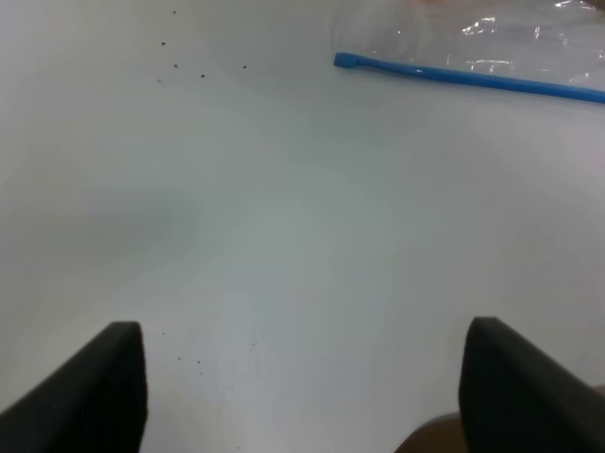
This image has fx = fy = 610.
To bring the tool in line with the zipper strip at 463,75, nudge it right.
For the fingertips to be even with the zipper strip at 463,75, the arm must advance 368mm.
